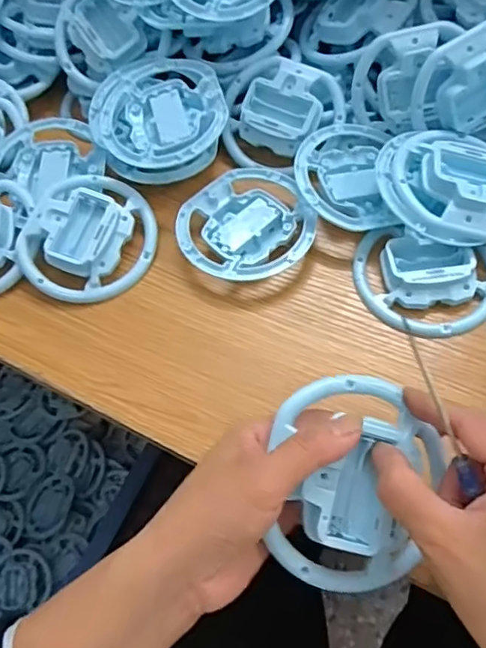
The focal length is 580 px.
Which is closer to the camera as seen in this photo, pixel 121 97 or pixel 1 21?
pixel 121 97

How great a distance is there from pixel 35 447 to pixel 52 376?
28.70 inches

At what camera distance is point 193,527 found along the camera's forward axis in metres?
0.27

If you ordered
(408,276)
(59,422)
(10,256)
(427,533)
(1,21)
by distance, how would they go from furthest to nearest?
(59,422), (1,21), (10,256), (408,276), (427,533)

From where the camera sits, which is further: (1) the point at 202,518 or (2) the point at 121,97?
(2) the point at 121,97

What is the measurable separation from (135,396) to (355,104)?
290 mm

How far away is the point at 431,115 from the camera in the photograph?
43.6 cm

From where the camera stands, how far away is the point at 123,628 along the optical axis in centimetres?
26.4

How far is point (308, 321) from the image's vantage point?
0.41m

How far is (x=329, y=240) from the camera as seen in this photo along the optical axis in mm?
459

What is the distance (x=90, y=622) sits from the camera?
26.3 cm

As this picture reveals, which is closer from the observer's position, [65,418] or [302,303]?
[302,303]

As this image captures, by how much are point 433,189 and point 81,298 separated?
26.9cm

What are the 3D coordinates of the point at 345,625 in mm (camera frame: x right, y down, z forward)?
(162, 472, 945)

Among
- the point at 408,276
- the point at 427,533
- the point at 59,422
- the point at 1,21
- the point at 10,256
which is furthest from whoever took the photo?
the point at 59,422

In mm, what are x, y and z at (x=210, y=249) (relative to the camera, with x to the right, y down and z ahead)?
(-24, -57, 436)

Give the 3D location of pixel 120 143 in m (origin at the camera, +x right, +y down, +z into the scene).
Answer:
(-0.097, -0.143, 0.450)

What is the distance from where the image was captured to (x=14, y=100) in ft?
1.67

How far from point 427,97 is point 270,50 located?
0.14 metres

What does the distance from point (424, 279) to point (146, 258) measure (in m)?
0.21

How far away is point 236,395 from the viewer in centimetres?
39.0

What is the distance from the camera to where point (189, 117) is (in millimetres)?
452

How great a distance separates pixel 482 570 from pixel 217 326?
0.23m
